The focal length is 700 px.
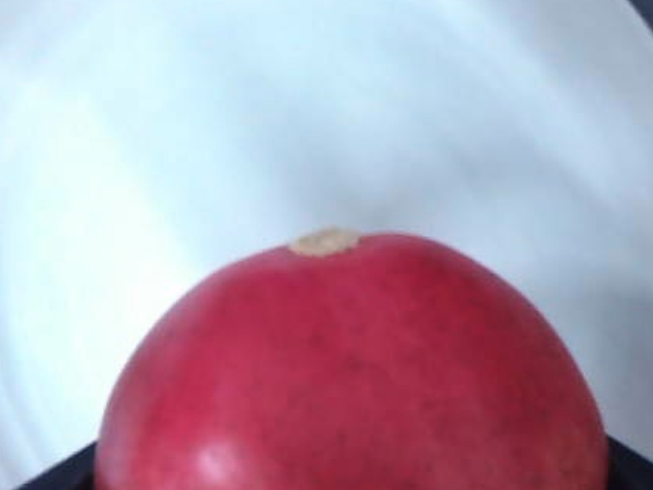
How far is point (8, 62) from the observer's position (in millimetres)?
193

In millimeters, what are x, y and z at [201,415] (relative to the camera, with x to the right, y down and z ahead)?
(-15, 20, 83)

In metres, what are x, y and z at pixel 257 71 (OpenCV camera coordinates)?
(-0.018, -0.044, 0.183)

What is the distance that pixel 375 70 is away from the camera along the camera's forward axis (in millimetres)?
178

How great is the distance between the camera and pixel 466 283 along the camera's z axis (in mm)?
95

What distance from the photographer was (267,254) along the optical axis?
10.3cm

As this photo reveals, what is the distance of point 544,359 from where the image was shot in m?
0.092

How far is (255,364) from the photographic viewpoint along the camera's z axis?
0.277 ft

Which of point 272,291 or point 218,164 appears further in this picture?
point 218,164

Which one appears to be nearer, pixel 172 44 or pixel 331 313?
pixel 331 313

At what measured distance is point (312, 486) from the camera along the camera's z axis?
0.249 ft

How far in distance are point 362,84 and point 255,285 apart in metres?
0.098

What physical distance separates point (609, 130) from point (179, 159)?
0.356 feet

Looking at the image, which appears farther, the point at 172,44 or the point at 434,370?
the point at 172,44

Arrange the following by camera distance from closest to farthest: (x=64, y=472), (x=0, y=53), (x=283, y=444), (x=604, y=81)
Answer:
1. (x=283, y=444)
2. (x=64, y=472)
3. (x=604, y=81)
4. (x=0, y=53)

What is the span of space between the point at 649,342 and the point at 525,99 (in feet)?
0.220

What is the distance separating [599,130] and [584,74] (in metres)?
0.014

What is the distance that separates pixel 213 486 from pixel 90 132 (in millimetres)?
135

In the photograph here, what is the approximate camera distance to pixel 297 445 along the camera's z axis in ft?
0.256

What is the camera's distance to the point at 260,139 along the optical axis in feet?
0.601

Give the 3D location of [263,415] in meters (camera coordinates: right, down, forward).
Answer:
(-0.007, 0.020, 0.080)

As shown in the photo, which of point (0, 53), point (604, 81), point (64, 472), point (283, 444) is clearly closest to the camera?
point (283, 444)
